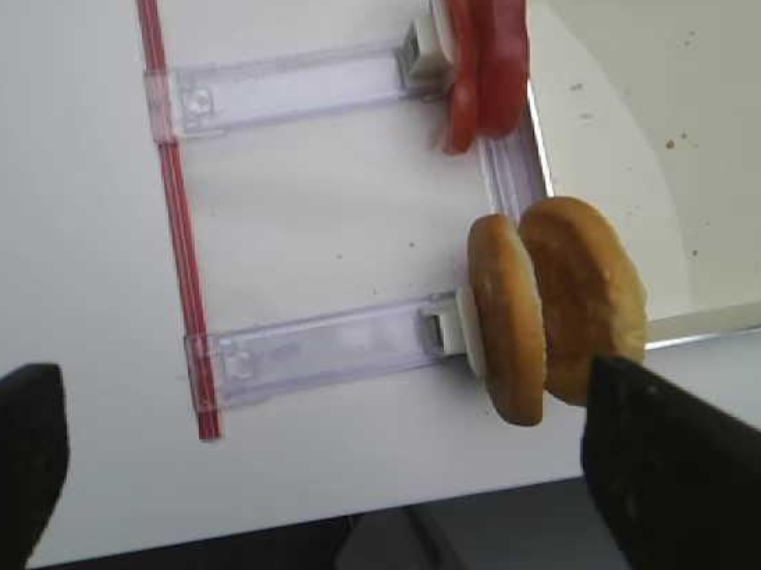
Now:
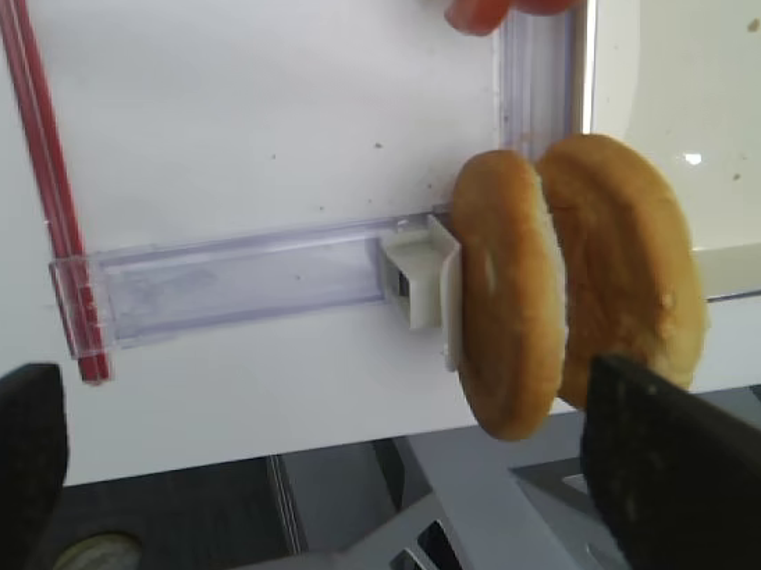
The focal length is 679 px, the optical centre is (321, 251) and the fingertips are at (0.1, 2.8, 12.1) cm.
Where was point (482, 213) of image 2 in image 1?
[480, 254]
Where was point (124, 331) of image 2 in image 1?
[232, 392]
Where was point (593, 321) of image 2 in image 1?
[571, 320]
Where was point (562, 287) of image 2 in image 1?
[531, 271]
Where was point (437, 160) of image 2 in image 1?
[456, 253]
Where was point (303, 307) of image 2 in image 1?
[368, 371]
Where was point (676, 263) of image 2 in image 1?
[608, 249]
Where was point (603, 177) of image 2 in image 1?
[553, 212]
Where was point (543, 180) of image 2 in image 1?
[522, 236]
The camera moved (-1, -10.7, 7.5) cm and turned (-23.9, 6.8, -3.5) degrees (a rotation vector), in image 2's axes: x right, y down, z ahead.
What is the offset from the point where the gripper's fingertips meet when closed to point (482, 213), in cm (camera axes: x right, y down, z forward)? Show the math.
In image 1: (480, 254)
Lens distortion: small
Without the rotation = (480, 254) rotated by (23.9, -6.8, 3.5) degrees = (415, -35)
Disparity in y = -35 - 213 = -248 px
Pixels from centre = -35 - 251 = -286 px
Depth = (focal length * move down - pixels from centre * move ahead) / disparity = (679 * (-10.7) - (-286) * 7.5) / (-248) = (-7265.3 - (-2145)) / (-248) = -5120.3 / (-248) = 20.6 cm
Right of the camera = (x - centre x) * depth / focal length = (482 - 321) * 20.6 / 679 = 4.9 cm
Down from the camera = (y - centre y) * depth / focal length = (213 - 251) * 20.6 / 679 = -1.2 cm
From the fingertips = (right, down, depth) - fingertips = (4.9, -1.2, 20.6) - (0.1, 2.8, 12.1) = (4.8, -4.0, 8.5) cm
Between the fingers? no
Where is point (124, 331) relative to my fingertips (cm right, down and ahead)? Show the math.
In image 1: (232, 392)
Lens distortion: small
Without the rotation = (232, 392) rotated by (23.9, -6.8, 3.5) degrees = (147, 96)
Disparity in y = 96 - 331 = -235 px
Pixels from centre = 96 - 251 = -155 px
Depth = (focal length * move down - pixels from centre * move ahead) / disparity = (679 * (-10.7) - (-155) * 7.5) / (-235) = (-7265.3 - (-1162.5)) / (-235) = -6102.8 / (-235) = 26.0 cm
Right of the camera = (x - centre x) * depth / focal length = (124 - 321) * 26.0 / 679 = -7.5 cm
Down from the camera = (y - centre y) * depth / focal length = (331 - 251) * 26.0 / 679 = 3.1 cm
From the fingertips = (right, down, depth) - fingertips = (-7.5, 3.1, 26.0) - (0.1, 2.8, 12.1) = (-7.6, 0.3, 13.9) cm
Between the fingers? no
